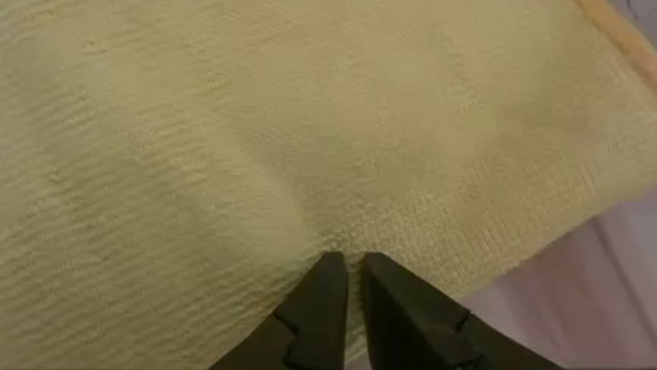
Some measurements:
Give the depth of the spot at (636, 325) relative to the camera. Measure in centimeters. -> Around 13.4 centimeters.
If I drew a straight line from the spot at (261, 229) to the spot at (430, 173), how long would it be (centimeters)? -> ~4.2 centimeters
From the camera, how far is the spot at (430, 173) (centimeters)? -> About 11.8 centimeters.
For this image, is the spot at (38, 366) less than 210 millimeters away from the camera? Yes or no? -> yes
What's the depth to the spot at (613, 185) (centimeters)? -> About 12.6 centimeters.
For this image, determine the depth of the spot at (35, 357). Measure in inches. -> About 3.7 inches.
